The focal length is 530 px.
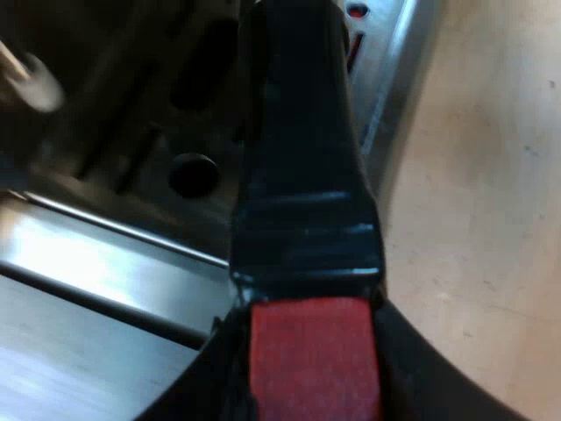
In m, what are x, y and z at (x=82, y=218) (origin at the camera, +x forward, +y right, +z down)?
(0.192, -0.074, -0.002)

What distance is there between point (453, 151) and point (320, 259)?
21.4 centimetres

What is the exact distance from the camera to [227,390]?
0.088 m

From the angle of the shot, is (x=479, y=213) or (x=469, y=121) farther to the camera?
(x=469, y=121)

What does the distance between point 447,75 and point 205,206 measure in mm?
182

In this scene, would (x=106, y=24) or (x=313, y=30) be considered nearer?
(x=313, y=30)

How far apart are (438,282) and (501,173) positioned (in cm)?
7.4

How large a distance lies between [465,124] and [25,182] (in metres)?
0.217

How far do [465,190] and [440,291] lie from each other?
0.058m

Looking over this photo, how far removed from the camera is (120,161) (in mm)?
204

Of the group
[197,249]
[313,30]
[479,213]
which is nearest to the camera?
[313,30]

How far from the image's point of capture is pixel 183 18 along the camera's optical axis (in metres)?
0.240

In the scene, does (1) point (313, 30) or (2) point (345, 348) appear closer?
(2) point (345, 348)

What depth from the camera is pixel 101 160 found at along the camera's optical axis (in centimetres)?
20.4

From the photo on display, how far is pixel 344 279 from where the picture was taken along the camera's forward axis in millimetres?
87

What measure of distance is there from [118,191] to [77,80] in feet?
0.174

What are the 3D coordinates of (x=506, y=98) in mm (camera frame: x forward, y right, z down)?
(300, 122, -70)

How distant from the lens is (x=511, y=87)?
11.98 inches

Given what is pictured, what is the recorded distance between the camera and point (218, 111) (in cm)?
21.7

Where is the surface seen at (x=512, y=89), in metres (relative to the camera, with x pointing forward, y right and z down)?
(0.303, 0.127, -0.076)

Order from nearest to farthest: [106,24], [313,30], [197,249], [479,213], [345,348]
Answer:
[345,348]
[313,30]
[197,249]
[106,24]
[479,213]

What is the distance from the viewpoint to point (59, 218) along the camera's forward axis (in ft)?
0.632

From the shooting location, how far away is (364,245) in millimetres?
89
